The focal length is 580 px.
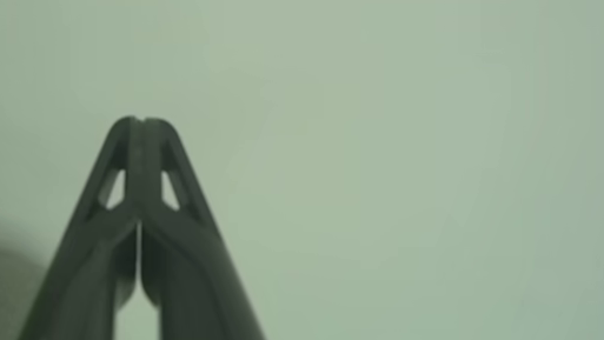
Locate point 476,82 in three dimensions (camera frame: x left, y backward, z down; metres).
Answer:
(-0.181, -0.683, -0.096)

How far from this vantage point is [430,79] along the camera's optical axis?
672 mm

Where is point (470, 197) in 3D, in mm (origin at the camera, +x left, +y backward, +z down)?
(-198, -790, 31)

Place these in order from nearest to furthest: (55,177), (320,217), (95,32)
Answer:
(95,32) < (55,177) < (320,217)

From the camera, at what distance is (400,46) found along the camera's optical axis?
640mm

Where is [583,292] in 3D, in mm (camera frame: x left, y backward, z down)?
(-375, -930, 165)

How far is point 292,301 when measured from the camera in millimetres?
877

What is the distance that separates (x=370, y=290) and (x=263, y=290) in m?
0.149

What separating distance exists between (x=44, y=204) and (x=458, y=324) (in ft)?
2.063

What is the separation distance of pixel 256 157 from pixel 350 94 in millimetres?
131

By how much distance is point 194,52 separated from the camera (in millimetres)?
601

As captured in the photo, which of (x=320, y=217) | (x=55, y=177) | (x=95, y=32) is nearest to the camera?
(x=95, y=32)

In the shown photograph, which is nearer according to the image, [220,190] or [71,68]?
[71,68]

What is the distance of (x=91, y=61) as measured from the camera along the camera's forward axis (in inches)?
22.96

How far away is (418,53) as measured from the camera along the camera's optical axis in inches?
25.55

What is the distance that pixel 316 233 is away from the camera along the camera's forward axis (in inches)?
31.37

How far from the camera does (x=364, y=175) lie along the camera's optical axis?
74.6 cm

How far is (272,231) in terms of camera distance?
2.570ft

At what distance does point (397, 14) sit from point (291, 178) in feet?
0.759

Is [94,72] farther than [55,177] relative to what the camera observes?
No

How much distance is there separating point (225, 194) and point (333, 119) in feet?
0.537

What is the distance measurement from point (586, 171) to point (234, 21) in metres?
0.461
